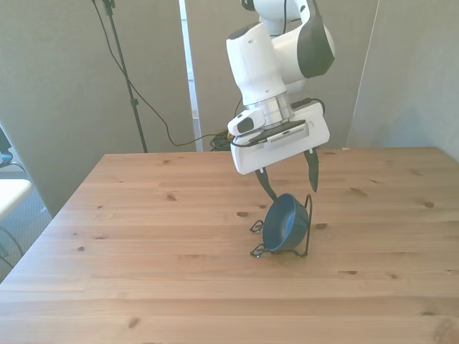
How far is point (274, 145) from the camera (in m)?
0.553
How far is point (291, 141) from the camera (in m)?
0.555
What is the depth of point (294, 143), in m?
0.557
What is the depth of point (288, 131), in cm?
55.2
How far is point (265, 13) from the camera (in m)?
0.686
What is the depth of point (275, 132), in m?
0.549
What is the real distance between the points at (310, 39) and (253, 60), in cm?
11.6
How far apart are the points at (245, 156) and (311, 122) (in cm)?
14.7
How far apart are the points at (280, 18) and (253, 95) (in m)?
0.298
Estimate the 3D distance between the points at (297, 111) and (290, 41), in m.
0.131
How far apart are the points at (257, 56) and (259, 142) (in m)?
0.156
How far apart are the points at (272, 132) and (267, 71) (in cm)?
11.6
